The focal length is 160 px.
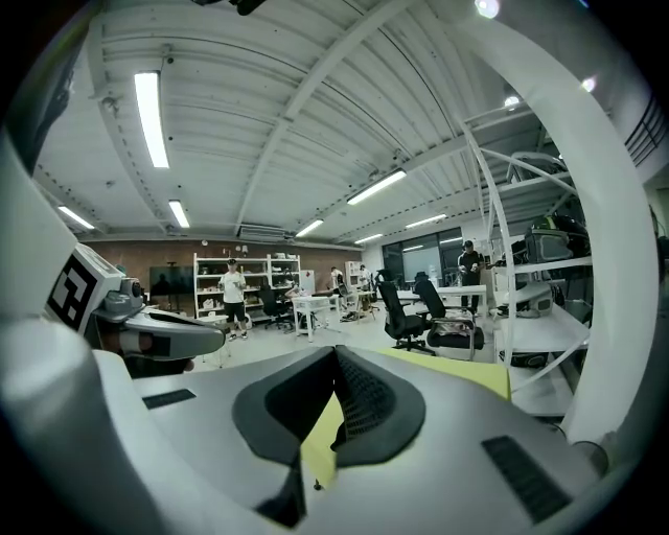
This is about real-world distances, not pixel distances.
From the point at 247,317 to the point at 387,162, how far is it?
4.45 metres

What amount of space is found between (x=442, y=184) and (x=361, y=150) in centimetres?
212.9

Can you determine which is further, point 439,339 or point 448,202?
point 448,202

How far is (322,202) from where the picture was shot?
3463 millimetres

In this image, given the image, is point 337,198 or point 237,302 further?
point 337,198

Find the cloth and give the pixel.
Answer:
(460, 373)

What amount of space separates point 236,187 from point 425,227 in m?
5.17

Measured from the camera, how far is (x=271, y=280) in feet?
14.07

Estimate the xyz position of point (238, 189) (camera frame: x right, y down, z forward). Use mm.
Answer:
(-1830, -1504, 2493)

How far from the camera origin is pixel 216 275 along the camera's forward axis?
3392mm

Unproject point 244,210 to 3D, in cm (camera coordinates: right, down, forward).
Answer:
(-195.7, -125.7, 294.5)

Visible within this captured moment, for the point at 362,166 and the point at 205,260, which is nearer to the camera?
the point at 362,166

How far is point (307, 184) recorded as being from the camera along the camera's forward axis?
2734 millimetres

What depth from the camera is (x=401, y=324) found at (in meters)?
1.63

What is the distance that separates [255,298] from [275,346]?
200.4 cm

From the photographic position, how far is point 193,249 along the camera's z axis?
11.306 ft

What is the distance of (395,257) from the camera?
500.3 centimetres

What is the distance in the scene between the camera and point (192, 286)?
3.27 metres
